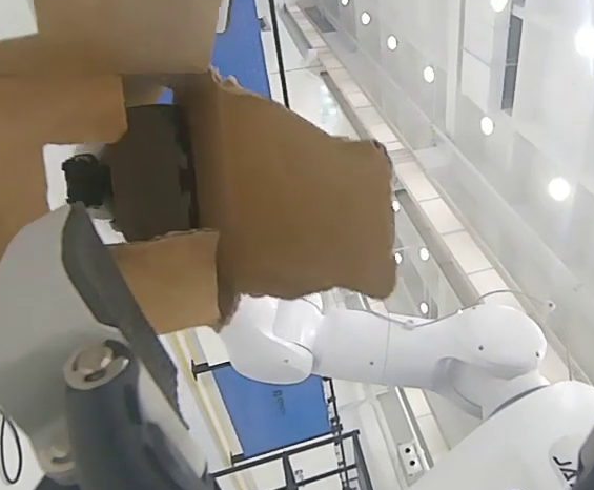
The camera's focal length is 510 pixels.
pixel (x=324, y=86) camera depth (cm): 756.4
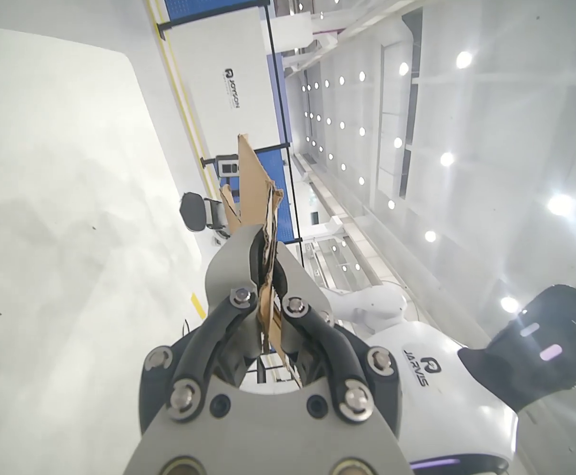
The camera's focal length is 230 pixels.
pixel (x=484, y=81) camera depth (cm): 341.8
